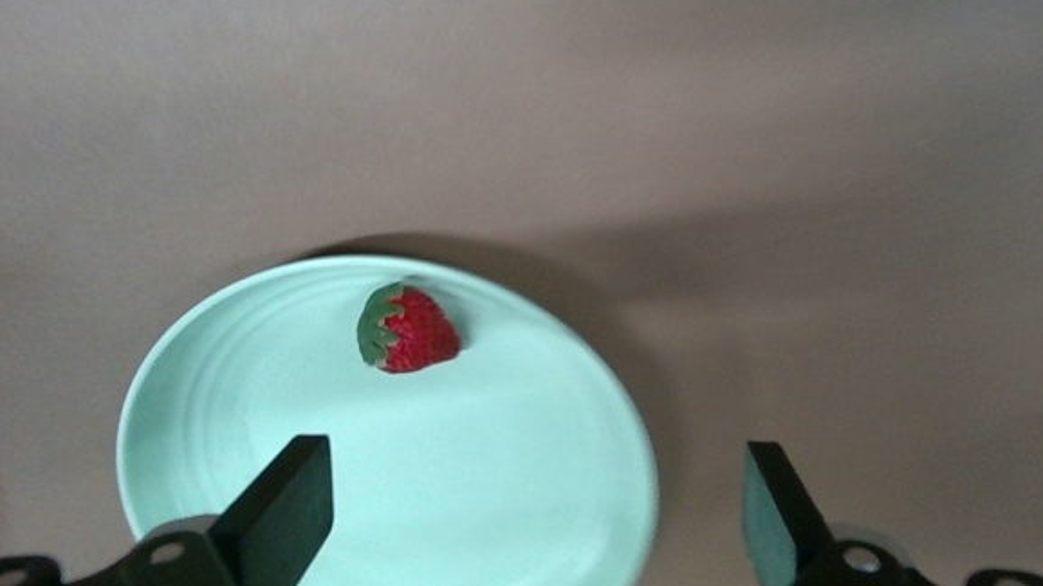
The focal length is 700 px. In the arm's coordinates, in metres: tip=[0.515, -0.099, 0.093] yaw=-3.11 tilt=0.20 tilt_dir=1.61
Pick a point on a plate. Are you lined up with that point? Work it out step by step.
Plate: pixel (453, 532)
Where the gripper would land: (552, 328)
Gap right in the image: about -0.045 m
Gap up in the image: about -0.101 m
Image right, in the arm's axes = (cos(yaw), sin(yaw)) = (cos(-3.11), sin(-3.11)) = (-1.000, -0.032)
Image up, in the arm's axes = (-sin(yaw), cos(yaw)) = (0.032, -1.000)
Move = gap right * image right + gap up * image up = -0.045 * (-1.000, -0.032) + (-0.101) * (0.032, -1.000) = (0.042, 0.102) m
Target = tip + move = (0.515, -0.099) + (0.042, 0.102) = (0.557, 0.003) m
Length of the move = sqrt(0.042^2 + 0.102^2) = 0.110 m
Lined up (within 0.02 m)? 0.110 >= 0.02, so no
